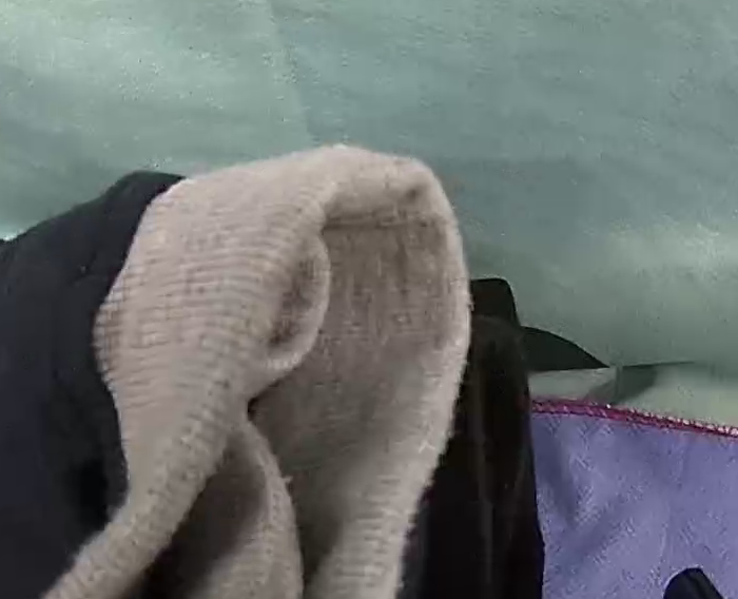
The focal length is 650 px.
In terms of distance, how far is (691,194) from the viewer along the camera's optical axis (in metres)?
0.16

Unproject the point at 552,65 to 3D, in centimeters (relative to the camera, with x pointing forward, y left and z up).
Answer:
(14.6, -4.3, 5.7)

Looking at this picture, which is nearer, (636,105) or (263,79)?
(636,105)

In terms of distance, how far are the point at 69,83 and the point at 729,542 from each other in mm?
240

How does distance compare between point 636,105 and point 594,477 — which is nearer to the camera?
point 636,105

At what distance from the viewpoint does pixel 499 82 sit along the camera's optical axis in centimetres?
15.5

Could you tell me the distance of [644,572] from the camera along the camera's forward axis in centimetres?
15.4

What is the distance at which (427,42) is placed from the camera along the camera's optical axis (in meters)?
0.15

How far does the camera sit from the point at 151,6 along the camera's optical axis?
0.521 feet

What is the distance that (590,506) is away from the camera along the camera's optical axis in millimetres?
169

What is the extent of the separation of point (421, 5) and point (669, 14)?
57mm

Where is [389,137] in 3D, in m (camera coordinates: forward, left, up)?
(0.176, -0.005, 0.045)

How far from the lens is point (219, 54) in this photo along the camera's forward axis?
168 millimetres

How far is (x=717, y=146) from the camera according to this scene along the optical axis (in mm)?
146

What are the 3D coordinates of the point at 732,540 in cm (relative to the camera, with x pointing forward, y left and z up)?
(15.2, -10.1, -6.4)

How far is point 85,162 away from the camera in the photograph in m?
0.21

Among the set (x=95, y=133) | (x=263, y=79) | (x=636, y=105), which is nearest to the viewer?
(x=636, y=105)

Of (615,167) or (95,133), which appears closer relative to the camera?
(615,167)

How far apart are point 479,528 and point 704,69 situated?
0.12 m

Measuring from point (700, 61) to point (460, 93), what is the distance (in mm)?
60

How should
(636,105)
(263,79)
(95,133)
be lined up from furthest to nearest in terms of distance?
1. (95,133)
2. (263,79)
3. (636,105)

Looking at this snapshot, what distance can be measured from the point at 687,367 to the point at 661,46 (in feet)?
0.32

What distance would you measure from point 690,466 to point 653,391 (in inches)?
1.01
